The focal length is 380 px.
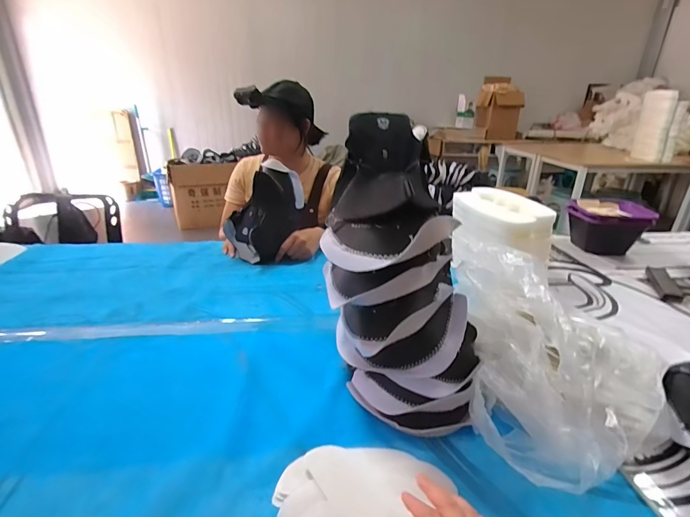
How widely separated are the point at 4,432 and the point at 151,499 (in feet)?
0.865

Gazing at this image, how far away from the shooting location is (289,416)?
0.530m

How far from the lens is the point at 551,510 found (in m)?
0.419

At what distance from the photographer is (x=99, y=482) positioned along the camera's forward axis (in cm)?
45.3

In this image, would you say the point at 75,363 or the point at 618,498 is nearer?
the point at 618,498

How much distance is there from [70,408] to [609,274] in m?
1.182

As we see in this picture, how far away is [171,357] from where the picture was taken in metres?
0.651

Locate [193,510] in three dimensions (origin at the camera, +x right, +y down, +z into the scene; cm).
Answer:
(-16.7, 27.7, 41.7)

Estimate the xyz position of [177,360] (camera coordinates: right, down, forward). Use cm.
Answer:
(-28.4, 17.3, 64.3)

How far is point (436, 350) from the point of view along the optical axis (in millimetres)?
516

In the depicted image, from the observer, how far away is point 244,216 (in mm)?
1034

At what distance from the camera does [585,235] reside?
1.096m

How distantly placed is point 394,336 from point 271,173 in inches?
26.20

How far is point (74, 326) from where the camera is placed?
78.5 cm

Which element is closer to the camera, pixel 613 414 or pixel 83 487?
pixel 83 487

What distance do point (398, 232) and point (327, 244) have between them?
108 mm

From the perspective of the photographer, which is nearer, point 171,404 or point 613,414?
point 613,414

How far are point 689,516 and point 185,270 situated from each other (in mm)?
1036

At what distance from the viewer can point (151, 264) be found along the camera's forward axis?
1052 mm

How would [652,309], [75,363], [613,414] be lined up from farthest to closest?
1. [652,309]
2. [75,363]
3. [613,414]

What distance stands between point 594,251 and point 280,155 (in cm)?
101.7

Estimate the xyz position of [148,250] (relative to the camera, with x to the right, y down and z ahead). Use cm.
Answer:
(-61.0, -2.5, 118.0)

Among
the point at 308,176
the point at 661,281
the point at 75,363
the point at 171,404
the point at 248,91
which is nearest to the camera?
the point at 171,404
